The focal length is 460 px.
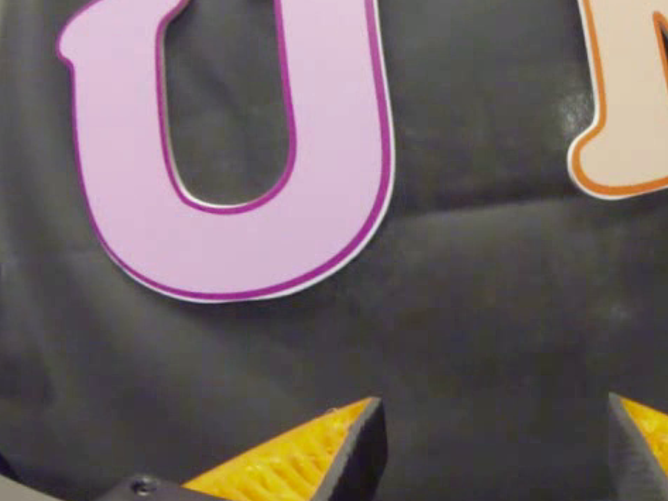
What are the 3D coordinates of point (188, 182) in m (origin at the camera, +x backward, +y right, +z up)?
(-0.319, -0.107, 0.052)

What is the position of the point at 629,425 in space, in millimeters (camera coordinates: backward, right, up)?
(-105, 79, -61)

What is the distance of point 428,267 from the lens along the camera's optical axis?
0.958ft

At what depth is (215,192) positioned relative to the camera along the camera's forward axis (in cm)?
31.6

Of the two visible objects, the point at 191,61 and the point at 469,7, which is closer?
the point at 469,7

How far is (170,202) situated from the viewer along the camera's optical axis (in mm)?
323

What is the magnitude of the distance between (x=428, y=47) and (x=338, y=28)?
0.06m

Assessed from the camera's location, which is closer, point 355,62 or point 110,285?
point 355,62

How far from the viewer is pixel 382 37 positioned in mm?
274

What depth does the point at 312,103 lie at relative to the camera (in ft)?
0.95

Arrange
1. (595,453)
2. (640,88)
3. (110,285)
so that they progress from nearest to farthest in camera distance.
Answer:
(640,88)
(595,453)
(110,285)

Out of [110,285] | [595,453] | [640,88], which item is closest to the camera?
[640,88]

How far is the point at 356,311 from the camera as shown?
1.007 feet

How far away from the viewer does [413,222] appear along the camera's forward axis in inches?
11.38

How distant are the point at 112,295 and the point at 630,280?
1.291 feet

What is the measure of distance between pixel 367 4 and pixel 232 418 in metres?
0.36

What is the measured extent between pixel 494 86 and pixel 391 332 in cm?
19.7

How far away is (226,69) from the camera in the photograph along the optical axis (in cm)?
30.2

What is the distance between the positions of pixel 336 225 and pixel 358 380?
0.404 feet

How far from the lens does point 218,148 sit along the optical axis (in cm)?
31.1

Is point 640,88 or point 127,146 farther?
point 127,146

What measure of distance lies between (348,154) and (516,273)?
140 millimetres

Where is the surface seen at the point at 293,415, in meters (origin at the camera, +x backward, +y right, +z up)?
(-0.331, -0.039, -0.140)
